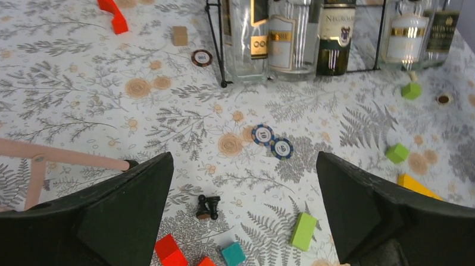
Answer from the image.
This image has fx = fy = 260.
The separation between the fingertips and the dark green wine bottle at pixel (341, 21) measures 38 cm.
